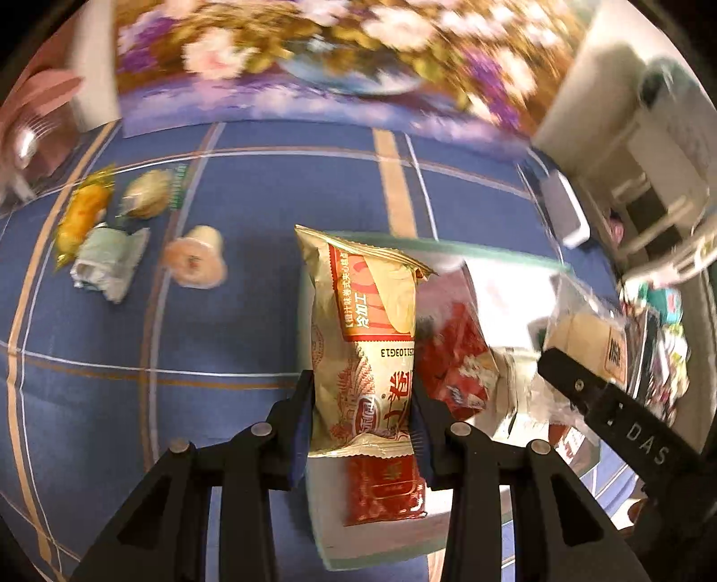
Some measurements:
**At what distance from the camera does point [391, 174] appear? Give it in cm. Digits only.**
26.6

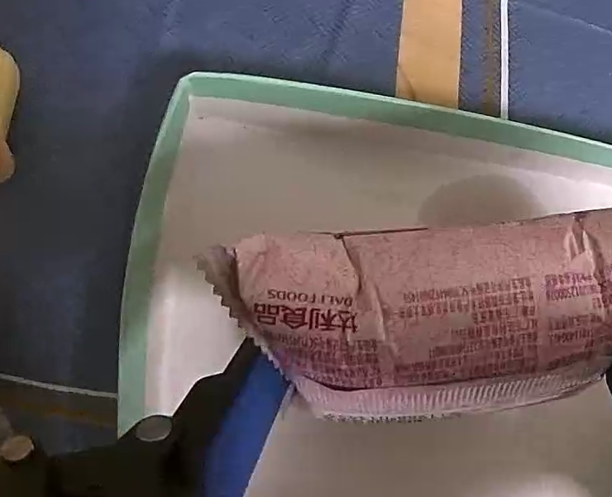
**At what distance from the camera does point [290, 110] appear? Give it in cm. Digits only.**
14.6

